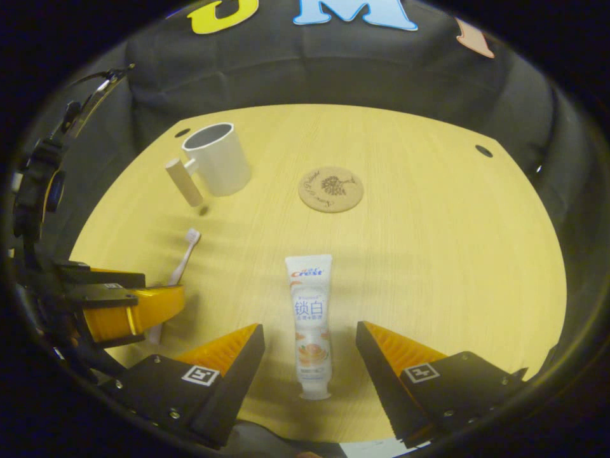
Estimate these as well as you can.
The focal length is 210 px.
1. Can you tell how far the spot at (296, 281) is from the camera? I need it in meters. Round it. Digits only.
0.19
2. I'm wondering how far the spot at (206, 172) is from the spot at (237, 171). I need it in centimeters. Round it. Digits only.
4
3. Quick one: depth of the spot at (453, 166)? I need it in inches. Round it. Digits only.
12
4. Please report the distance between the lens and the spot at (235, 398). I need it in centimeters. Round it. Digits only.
6
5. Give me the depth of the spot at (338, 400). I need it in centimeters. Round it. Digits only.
13
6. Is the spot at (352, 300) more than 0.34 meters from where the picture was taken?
no
